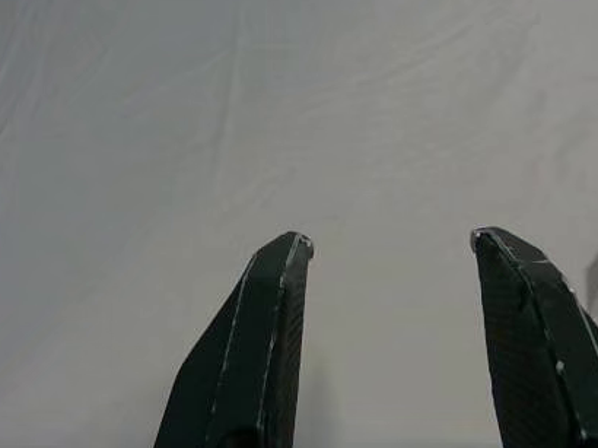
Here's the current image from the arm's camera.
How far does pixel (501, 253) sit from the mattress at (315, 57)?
Looks like 49.3 cm.
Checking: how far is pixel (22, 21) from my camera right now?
About 76.1 cm.
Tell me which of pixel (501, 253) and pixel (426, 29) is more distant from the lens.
Pixel (426, 29) is further.
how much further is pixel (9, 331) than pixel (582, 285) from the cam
14.5 cm, approximately.
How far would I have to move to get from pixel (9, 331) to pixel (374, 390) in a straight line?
roughly 31.5 cm
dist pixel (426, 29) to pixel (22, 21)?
I get 52.5 cm.
